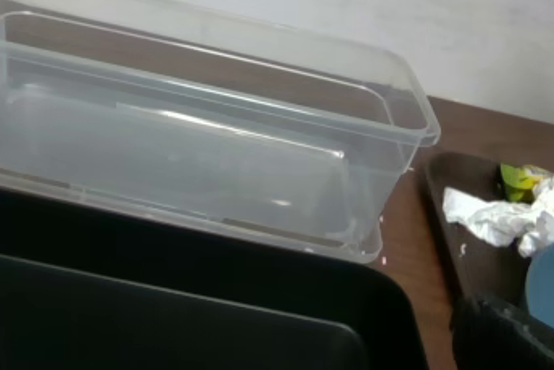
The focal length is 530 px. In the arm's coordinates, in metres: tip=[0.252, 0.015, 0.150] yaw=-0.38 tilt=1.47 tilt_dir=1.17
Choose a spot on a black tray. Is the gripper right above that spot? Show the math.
Black tray: pixel (155, 312)
Going straight down, the gripper lands: below the picture
Gap right in the picture ≈ -0.003 m
Gap up in the picture ≈ 0.128 m
Picture right, in the arm's axes = (cos(yaw), sin(yaw)) = (cos(-0.38), sin(-0.38)) = (0.929, -0.371)
Picture up, in the arm's axes = (-sin(yaw), cos(yaw)) = (0.371, 0.929)
Move = gap right * picture right + gap up * picture up = -0.003 * (0.929, -0.371) + 0.128 * (0.371, 0.929) = (0.045, 0.120) m
Target = tip + move = (0.252, 0.015) + (0.045, 0.120) = (0.297, 0.135) m
Length of the move = sqrt(0.045^2 + 0.120^2) = 0.128 m
Lined up (within 0.02 m)? 0.128 >= 0.02, so no
